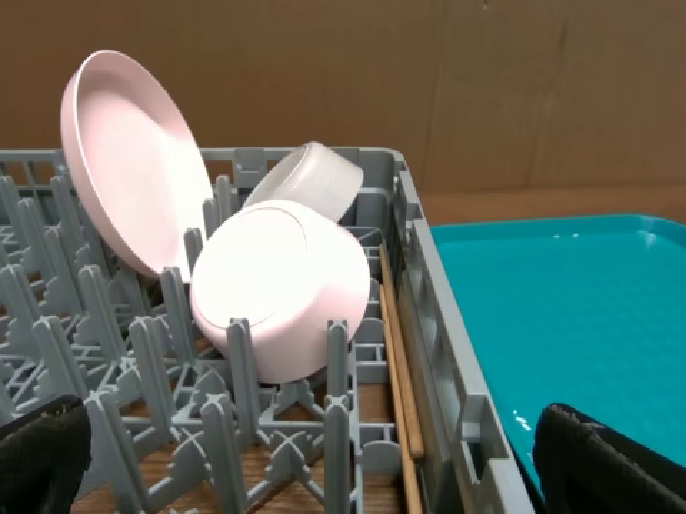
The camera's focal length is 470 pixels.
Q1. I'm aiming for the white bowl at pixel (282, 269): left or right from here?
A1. left

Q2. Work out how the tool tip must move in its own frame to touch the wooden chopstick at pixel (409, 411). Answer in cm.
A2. right 5.5 cm, then down 12.4 cm, then forward 12.9 cm

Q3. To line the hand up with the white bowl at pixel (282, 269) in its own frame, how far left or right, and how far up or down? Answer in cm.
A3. left 1.8 cm, then down 5.1 cm

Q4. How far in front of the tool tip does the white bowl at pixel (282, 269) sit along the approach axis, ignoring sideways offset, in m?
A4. 0.166 m

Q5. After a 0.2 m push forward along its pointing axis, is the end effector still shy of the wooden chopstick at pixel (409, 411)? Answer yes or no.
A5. no

